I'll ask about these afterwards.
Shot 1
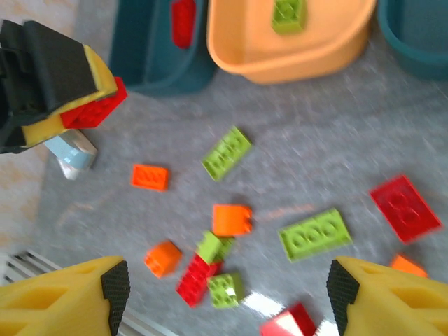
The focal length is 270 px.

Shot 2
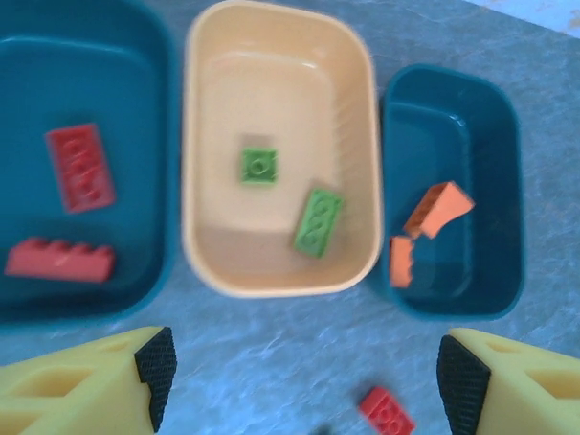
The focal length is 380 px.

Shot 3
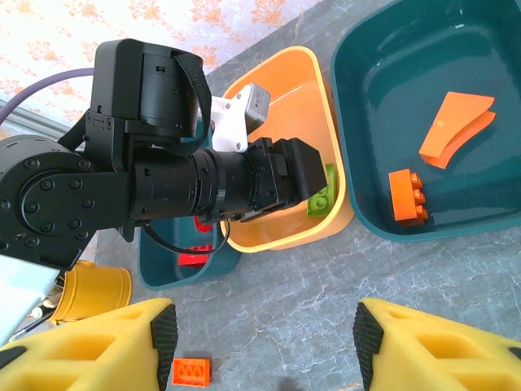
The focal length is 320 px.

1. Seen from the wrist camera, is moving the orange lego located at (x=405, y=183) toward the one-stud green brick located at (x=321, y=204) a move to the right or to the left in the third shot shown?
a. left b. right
a.
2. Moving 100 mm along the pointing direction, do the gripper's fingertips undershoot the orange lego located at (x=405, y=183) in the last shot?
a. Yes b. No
a.
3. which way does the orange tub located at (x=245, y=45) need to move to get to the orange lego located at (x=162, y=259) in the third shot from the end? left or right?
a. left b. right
a.
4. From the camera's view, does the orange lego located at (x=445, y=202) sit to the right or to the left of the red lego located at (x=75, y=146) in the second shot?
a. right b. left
a.
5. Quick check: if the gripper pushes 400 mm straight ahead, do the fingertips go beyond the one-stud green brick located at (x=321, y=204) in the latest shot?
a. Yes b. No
a.
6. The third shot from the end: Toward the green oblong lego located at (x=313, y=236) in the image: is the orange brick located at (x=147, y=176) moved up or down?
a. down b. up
a.
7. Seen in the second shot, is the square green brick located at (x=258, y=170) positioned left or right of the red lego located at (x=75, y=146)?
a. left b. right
b.
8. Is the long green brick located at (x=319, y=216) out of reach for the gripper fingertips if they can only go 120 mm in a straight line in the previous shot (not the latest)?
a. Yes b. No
a.
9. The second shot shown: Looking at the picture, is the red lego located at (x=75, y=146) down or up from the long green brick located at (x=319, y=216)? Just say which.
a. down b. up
b.
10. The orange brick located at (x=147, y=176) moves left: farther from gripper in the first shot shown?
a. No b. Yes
b.
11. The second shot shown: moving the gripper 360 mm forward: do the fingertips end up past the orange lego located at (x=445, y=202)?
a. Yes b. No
a.
